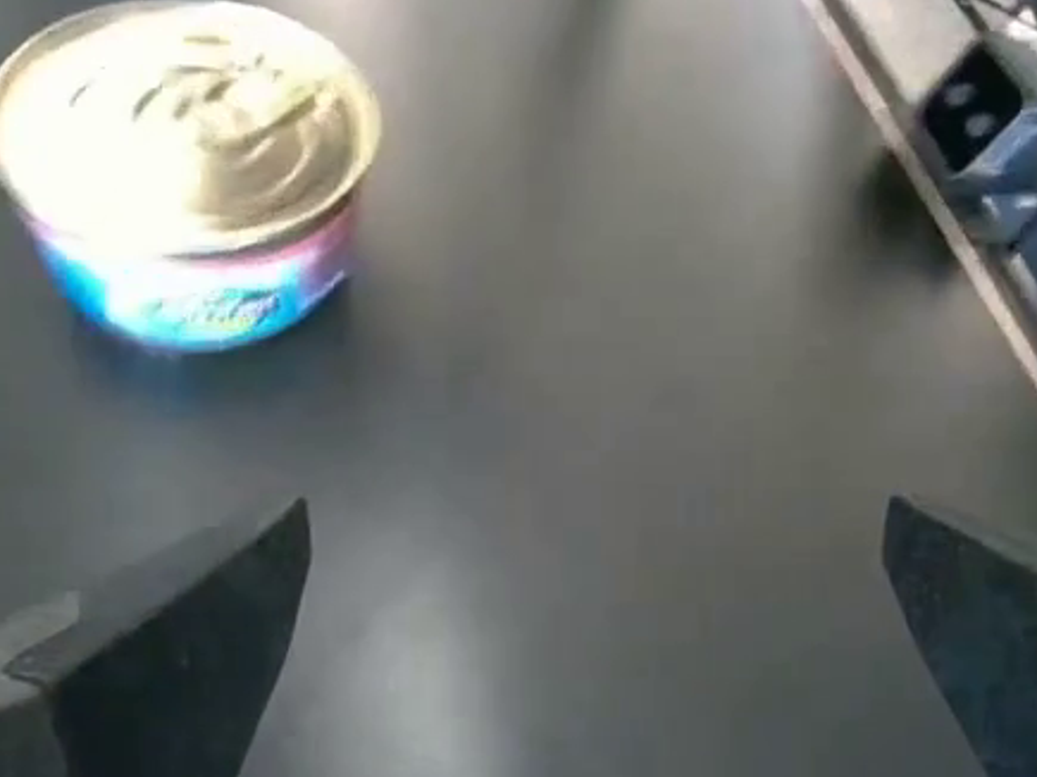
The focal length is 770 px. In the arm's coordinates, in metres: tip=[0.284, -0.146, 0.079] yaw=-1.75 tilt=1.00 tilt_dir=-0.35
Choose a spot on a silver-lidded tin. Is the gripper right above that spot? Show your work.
Silver-lidded tin: at (182, 117)
Where the gripper would land: (483, 681)
Error right in the picture ≈ -0.088 m
Error up in the picture ≈ 0.113 m
Picture right, in the arm's axes = (cos(yaw), sin(yaw)) = (cos(-1.75), sin(-1.75)) = (-0.178, -0.984)
Picture up, in the arm's axes = (-sin(yaw), cos(yaw)) = (0.984, -0.178)
Move = error right × picture right + error up × picture up = -0.088 × (-0.178, -0.984) + 0.113 × (0.984, -0.178) = (0.127, 0.066) m
New position = tip + move = (0.284, -0.146) + (0.127, 0.066) = (0.411, -0.080) m
Distance to move = √(0.127² + 0.066²) = 0.143 m
Lined up (within 0.02 m)? 0.143 ≥ 0.02, so no
